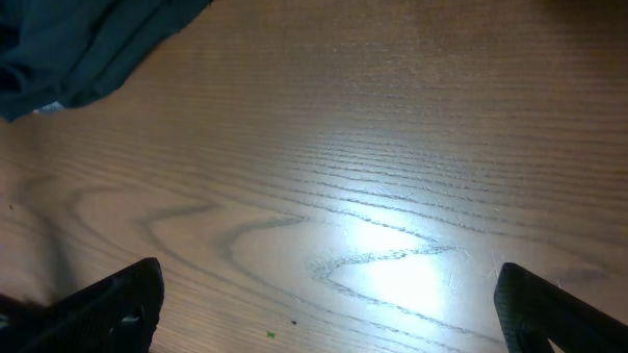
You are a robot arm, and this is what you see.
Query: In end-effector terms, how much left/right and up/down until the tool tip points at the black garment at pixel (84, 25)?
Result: 8 inches to the left; 2 inches up
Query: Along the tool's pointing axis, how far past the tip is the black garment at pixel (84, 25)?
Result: about 9 inches
